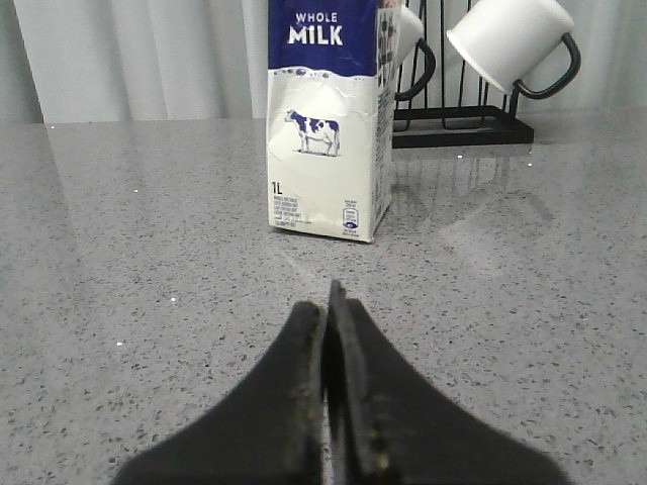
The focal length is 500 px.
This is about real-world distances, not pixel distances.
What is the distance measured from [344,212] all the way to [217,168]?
8.58 inches

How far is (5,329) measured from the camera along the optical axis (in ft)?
0.86

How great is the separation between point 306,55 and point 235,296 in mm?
148

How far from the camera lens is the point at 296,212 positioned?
0.34 meters

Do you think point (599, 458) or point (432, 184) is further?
point (432, 184)

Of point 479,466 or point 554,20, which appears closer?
point 479,466

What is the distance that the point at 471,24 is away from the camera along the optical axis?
0.49m

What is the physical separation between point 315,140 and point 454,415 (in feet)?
0.86

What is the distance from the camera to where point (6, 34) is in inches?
25.94

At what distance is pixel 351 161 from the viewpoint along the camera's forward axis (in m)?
0.31

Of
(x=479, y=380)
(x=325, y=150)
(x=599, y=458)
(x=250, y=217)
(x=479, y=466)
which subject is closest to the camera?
(x=479, y=466)

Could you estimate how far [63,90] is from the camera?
687 mm

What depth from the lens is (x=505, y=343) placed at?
0.24 m

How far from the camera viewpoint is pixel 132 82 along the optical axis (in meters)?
0.68

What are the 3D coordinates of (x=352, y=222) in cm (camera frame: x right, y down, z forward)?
(1.9, 0.0, 33.2)

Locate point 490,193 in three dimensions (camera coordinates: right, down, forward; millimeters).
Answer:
(140, -24, 419)

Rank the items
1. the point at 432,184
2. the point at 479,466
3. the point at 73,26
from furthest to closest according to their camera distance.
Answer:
the point at 73,26 > the point at 432,184 > the point at 479,466

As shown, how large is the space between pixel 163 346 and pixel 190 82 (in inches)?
20.16

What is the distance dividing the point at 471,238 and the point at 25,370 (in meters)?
0.27

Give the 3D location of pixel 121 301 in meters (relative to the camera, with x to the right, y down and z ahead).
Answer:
(-0.115, 0.045, 0.285)

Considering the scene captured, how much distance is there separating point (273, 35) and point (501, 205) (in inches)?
8.59

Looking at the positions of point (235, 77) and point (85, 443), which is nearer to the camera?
point (85, 443)

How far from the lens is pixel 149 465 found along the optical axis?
52 mm
